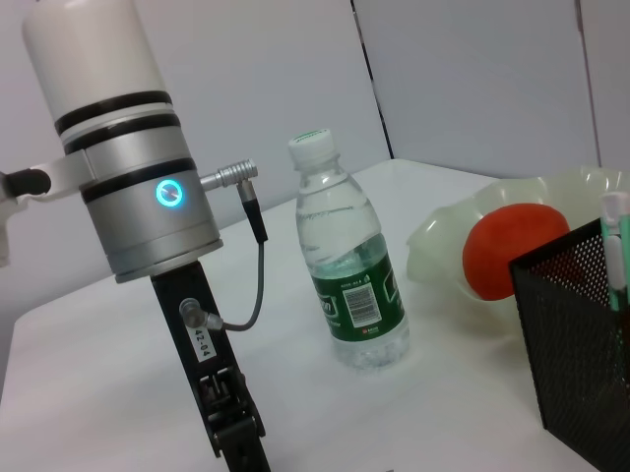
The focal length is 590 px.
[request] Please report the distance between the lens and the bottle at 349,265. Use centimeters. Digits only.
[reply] 40.8
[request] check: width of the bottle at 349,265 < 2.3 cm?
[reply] No
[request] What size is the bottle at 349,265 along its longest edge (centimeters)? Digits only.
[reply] 17.8
